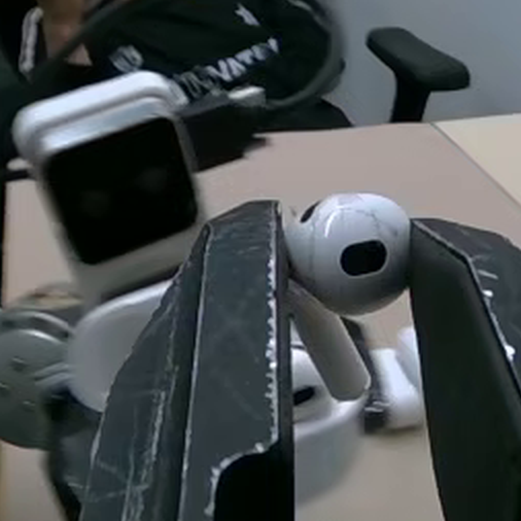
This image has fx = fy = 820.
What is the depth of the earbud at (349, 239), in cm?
10.1
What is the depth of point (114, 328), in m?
0.22
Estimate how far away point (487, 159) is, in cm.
71.9
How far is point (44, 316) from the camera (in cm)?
31.0
